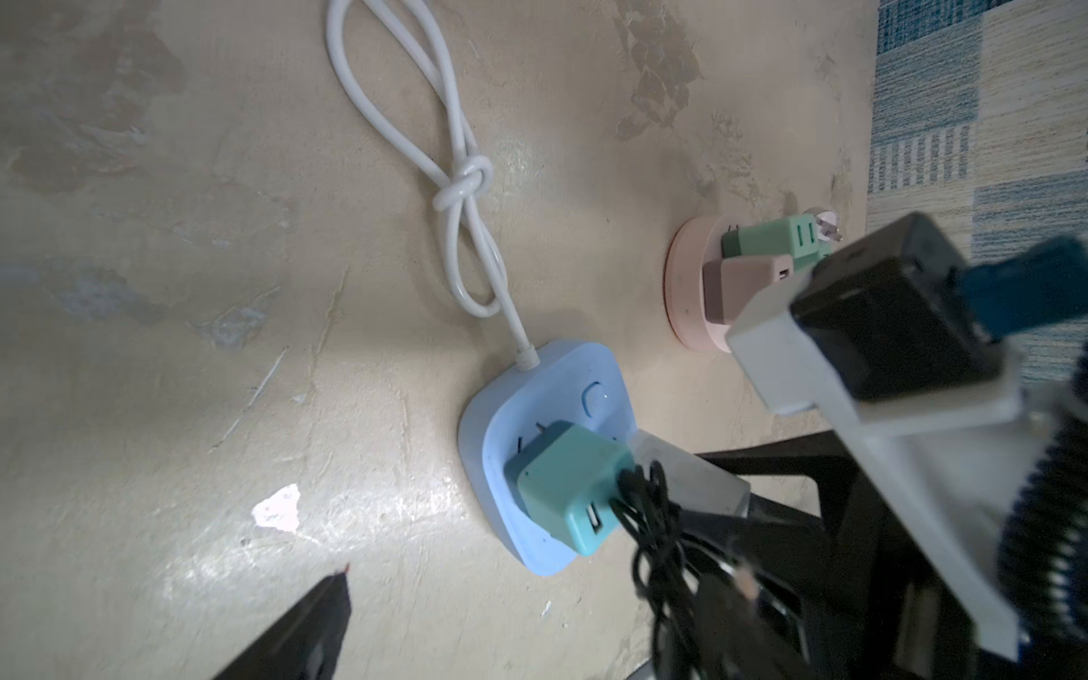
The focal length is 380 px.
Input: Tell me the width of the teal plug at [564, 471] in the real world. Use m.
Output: 0.046 meters
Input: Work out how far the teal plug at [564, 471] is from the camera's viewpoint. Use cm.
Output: 16.3 centimeters
